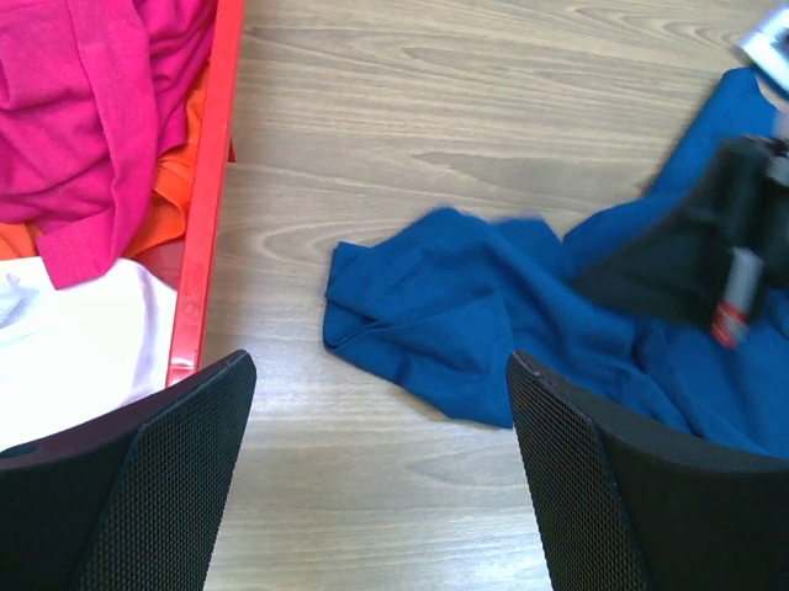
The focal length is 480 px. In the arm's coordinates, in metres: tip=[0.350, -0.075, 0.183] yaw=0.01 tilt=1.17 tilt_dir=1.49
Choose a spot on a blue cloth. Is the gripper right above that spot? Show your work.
Blue cloth: pixel (432, 307)
Spot straight below the gripper: (332, 403)
Error right in the image ≈ 0.059 m
Error up in the image ≈ 0.058 m
Image right, in the arm's axes = (cos(yaw), sin(yaw)) = (cos(0.01), sin(0.01)) = (1.000, 0.010)
Image up, in the arm's axes = (-sin(yaw), cos(yaw)) = (-0.010, 1.000)
Move = error right × image right + error up × image up = 0.059 × (1.000, 0.010) + 0.058 × (-0.010, 1.000) = (0.058, 0.059) m
Target = tip + move = (0.350, -0.075) + (0.058, 0.059) = (0.408, -0.016) m
Distance to move = √(0.058² + 0.059²) = 0.083 m
Lined up (within 0.02 m)? 0.083 ≥ 0.02, so no
